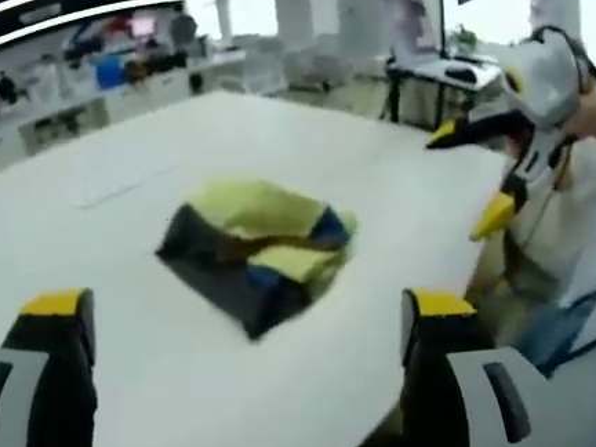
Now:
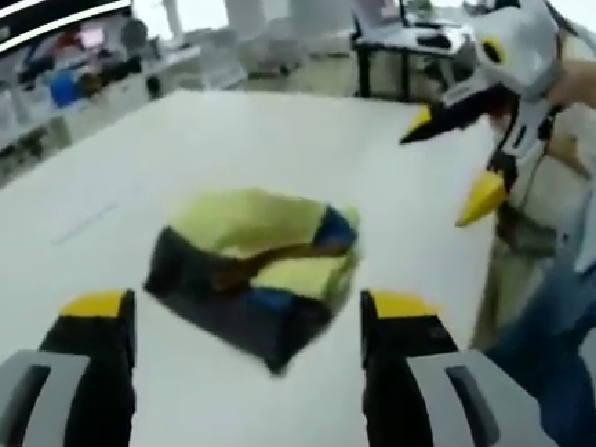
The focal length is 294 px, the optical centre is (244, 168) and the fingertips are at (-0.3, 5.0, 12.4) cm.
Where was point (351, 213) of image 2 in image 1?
[348, 217]
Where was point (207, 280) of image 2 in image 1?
[212, 253]
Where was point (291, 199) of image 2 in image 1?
[297, 196]
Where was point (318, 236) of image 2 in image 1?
[314, 231]
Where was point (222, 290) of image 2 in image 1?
[222, 262]
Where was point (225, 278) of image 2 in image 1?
[227, 253]
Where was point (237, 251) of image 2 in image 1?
[242, 232]
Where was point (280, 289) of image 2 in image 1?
[271, 269]
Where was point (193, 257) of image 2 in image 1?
[205, 231]
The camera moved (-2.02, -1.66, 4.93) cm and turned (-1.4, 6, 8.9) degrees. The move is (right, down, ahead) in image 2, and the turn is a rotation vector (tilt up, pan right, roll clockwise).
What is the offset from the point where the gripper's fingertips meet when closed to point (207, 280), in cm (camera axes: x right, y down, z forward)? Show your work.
In image 1: (212, 253)
Lens distortion: too large to triangulate
Depth by eye ~ 29.7 cm
Right of the camera ~ -4.0 cm
Down from the camera ~ 12.0 cm
From the fingertips = (right, down, depth) - fingertips = (-4.0, 12.0, 29.7) - (-0.3, 5.0, 12.4) = (-3.7, 7.0, 17.3) cm
Is that point where the fingertips would close? no
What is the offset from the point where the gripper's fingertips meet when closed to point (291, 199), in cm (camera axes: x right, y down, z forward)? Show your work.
In image 1: (297, 196)
Lens distortion: small
Corrected for the turn = (297, 196) rotated by (1.4, -6, -8.9) degrees = (269, 182)
Parallax in x = 269 - 291 = -22 px
Pixels from centre = 269 - 244 = 25 px
Depth = (focal length * move right - pixels from centre * move ahead) / parallax = (294 * (-2.02) - 25 * 4.93) / (-22) = (-593.88 - 123.25) / (-22) = -717.13 / (-22) = 32.6 cm
Right of the camera = (x - centre x) * depth / focal length = (291 - 244) * 32.6 / 294 = 5.2 cm
Down from the camera = (y - centre y) * depth / focal length = (199 - 168) * 32.6 / 294 = 3.4 cm
From the fingertips = (right, down, depth) - fingertips = (5.2, 3.4, 32.6) - (-0.3, 5.0, 12.4) = (5.5, -1.6, 20.2) cm
Is that point where the fingertips would close? no
